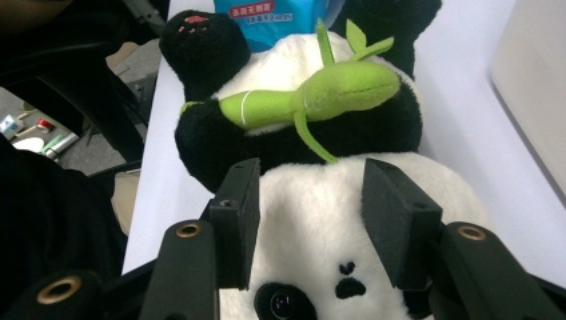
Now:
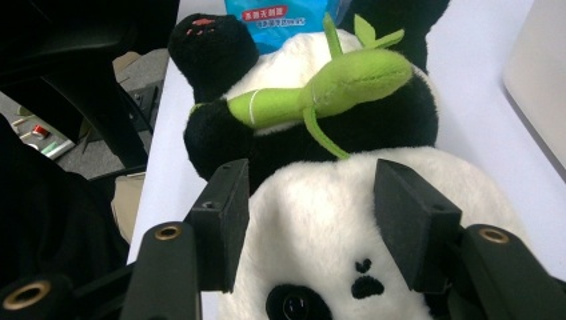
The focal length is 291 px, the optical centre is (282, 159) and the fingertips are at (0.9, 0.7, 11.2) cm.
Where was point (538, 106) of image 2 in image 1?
[523, 102]
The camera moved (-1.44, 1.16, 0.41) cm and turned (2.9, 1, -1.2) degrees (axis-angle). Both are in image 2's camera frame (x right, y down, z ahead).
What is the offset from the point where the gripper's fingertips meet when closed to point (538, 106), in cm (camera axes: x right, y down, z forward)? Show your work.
In image 1: (523, 102)
Lens distortion: small
Corrected for the turn = (523, 102) rotated by (-2.9, -1, 1.2) degrees = (514, 123)
Disparity in x = 514 − 538 = -24 px
Pixels from centre = 514 − 282 = 232 px
Depth = (focal length × move right − pixels from centre × move ahead) / disparity = (291 × (-1.44) − 232 × 0.41) / (-24) = (-419.04 − 95.12) / (-24) = -514.16 / (-24) = 21.4 cm
Right of the camera ≈ 19.0 cm
Down from the camera ≈ -4.0 cm
Offset = (right, down, depth) − fingertips = (19.0, -4.0, 21.4) − (0.9, 0.7, 11.2) = (18.1, -4.7, 10.2) cm
If I closed now, would that point be between the fingertips? no
